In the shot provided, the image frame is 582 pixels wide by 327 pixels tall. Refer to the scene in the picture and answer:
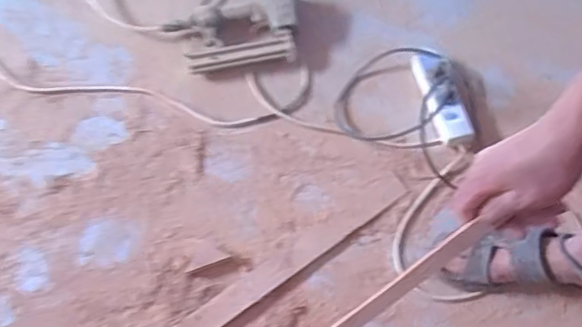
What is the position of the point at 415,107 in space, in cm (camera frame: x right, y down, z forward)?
(23.6, -10.8, 107.3)

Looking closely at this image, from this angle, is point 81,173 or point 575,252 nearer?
point 575,252

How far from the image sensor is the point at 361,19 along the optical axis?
118.1 cm

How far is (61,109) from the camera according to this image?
107.0 cm

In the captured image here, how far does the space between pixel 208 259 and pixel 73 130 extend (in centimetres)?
37.5

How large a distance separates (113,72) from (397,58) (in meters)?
0.570

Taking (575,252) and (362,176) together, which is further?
(362,176)

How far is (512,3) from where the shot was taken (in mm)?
1236

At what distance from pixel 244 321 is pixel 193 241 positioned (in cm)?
16.5

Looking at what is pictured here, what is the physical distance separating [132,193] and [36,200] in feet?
0.578

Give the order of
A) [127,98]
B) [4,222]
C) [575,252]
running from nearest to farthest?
[575,252]
[4,222]
[127,98]

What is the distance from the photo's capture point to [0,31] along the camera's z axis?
3.657ft

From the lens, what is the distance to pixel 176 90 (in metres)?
1.093

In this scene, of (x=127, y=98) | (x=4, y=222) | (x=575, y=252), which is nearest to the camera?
(x=575, y=252)

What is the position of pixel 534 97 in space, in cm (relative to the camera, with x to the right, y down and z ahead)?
(48.6, -13.2, 114.5)

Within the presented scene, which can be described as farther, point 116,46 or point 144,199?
point 116,46

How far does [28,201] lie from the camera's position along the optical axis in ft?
3.257

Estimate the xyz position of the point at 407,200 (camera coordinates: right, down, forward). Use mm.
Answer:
(208, 66, 1017)

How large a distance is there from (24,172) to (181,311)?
1.311 feet

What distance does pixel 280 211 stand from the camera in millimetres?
1017

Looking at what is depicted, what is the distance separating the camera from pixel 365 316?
1.725ft

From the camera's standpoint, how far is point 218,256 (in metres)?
0.969

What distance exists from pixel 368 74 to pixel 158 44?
42.8 centimetres
